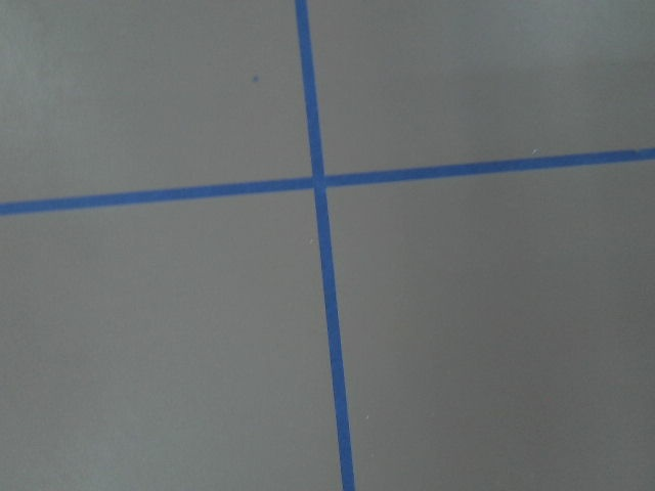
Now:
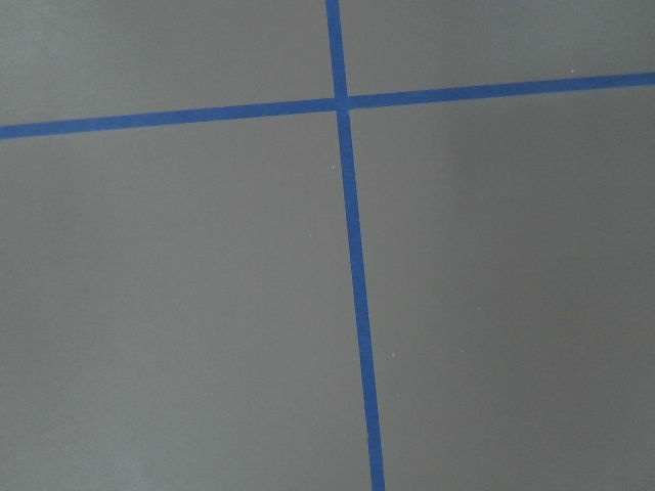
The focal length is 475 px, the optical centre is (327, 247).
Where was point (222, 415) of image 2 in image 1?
[209, 438]
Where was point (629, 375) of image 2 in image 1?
[605, 419]
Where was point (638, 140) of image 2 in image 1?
[624, 192]
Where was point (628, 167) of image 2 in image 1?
[614, 218]
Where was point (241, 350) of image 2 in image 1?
[230, 376]
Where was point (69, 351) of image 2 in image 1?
[64, 368]
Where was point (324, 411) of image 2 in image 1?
[308, 439]
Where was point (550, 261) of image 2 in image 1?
[533, 305]
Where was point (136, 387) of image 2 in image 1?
[128, 406]
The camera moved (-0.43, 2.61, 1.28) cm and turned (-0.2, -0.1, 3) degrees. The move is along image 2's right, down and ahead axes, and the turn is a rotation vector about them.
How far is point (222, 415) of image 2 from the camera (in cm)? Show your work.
Match in image 1: (209, 438)
Lens distortion: small
Without the rotation = (209, 438) rotated by (0.2, 0.1, -3) degrees = (220, 442)
Shift in y = 442 - 415 = 27 px
Pixels from centre = 442 - 247 = 195 px
Depth = (focal length · move down - pixels from centre · move ahead) / shift = (475 · 2.61 - 195 · 1.28) / 27 = (1239.75 - 249.6) / 27 = 990.15 / 27 = 36.7 cm
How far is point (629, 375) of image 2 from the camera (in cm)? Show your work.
Match in image 1: (605, 419)
Lens distortion: small
Without the rotation = (605, 419) rotated by (0.2, 0.1, -3) degrees = (614, 403)
Shift in y = 403 - 375 = 28 px
Pixels from centre = 403 - 247 = 156 px
Depth = (focal length · move down - pixels from centre · move ahead) / shift = (475 · 2.61 - 156 · 1.28) / 28 = (1239.75 - 199.68) / 28 = 1040.07 / 28 = 37.1 cm
